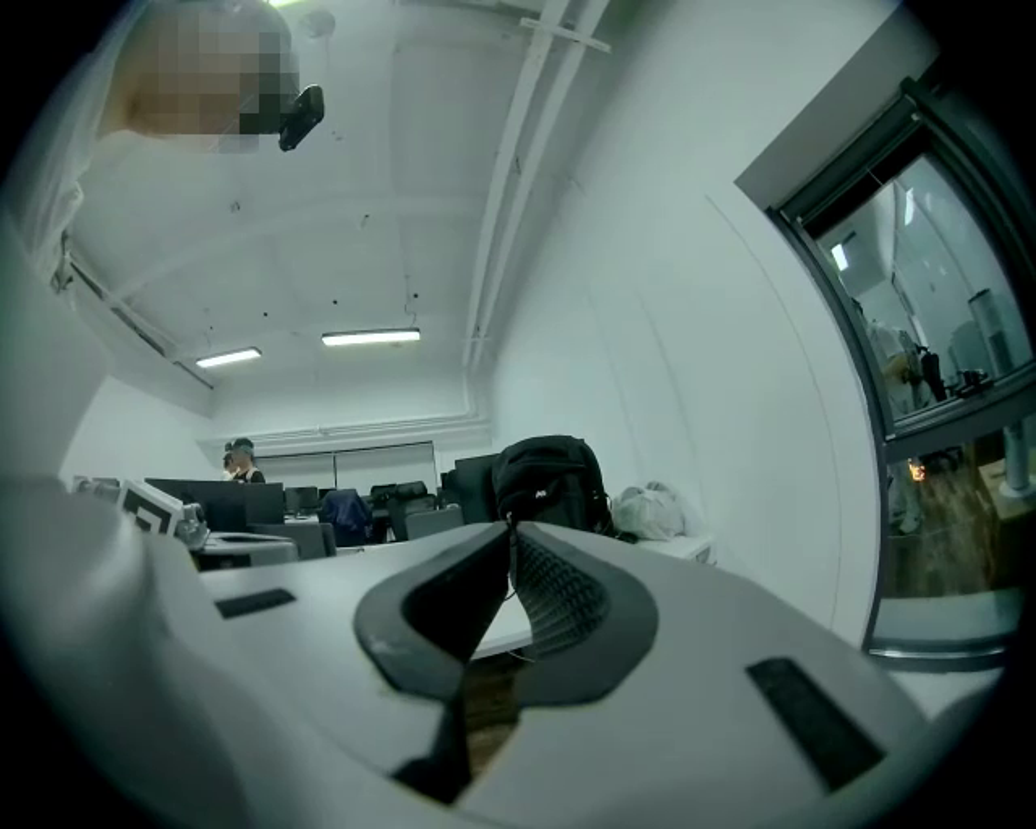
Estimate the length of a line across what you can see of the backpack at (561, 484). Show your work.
True size: about 30.5 cm
Opposite edges: (492, 484), (601, 484)
Size in the image = 601 - 492 = 109 px
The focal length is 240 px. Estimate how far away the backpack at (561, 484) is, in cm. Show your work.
Depth = focal length * true size / size in the image = 240 * 30.5 / 109 = 67.2 cm
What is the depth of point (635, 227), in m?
0.903
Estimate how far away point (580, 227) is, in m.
1.290
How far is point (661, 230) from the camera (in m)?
0.780
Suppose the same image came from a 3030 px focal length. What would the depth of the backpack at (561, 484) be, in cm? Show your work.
Depth = focal length * true size / size in the image = 3030 * 30.5 / 109 = 847.8 cm
